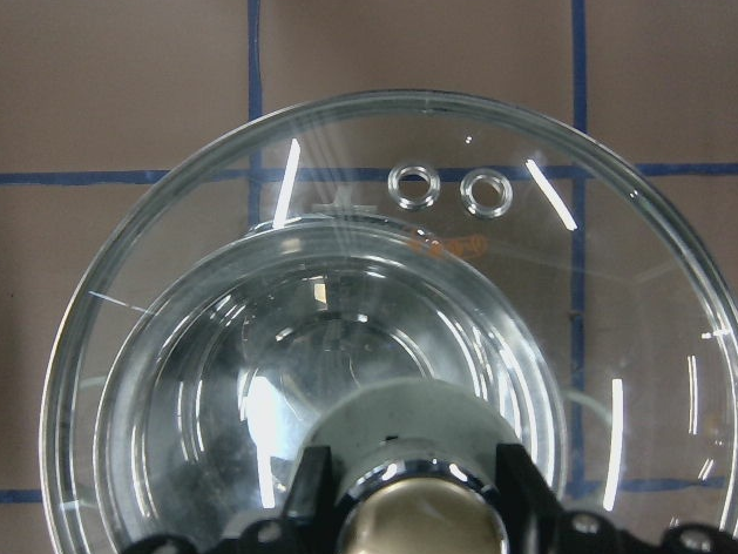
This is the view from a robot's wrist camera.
**Tell me the distance between point column 305, row 86 and the pot located at column 324, row 385. I need it in centimetres. Use a full sentence.**
Between point column 305, row 86 and the pot located at column 324, row 385, the distance is 22.9 cm.

**How far into the scene is the pot located at column 324, row 385, counting from the camera (centimetres)? Use a full sentence.**
In this image, the depth of the pot located at column 324, row 385 is roughly 29.0 cm.

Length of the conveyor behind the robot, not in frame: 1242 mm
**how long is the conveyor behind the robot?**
The conveyor behind the robot is 1242 mm long.

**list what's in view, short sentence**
There's a clear round glass piece, a shiny metallic round shape, two small shiny rings, a brownish surface with blue lines, and part of the gripper.

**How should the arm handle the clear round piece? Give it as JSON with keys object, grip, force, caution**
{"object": "clear round glass-like piece", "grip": "hold securely by a raised knob or the rim", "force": "gentle but firm", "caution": "move slowly, keep it level and don't knock it, it may be breakable"}

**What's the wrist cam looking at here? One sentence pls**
The camera is looking down at a clear round glass lid or dish with a shiny metallic round shape under it, on a brownish surface marked with a grid of blue lines, with part of the gripper at the bottom.

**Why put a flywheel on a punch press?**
A flywheel stores energy between strokes and releases it during the punch, so a smaller motor can do the job.

**Can you tell how far point column 117, row 396 is from the camera (centimetres)? Use a full sentence.**
The camera is separated from point column 117, row 396 by 21.0 cm.

